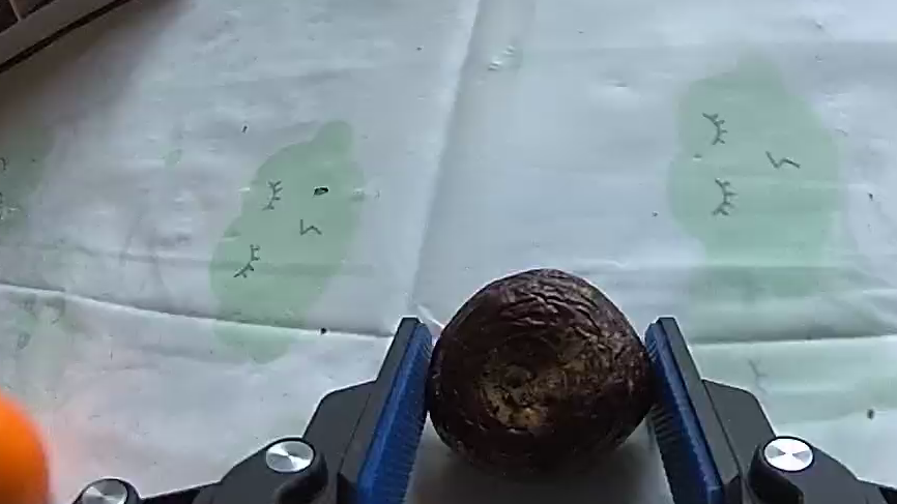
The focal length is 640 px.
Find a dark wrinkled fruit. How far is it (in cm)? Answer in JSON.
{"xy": [542, 379], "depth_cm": 10.7}
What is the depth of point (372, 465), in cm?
7.9
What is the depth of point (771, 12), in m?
0.186
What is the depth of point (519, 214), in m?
0.154
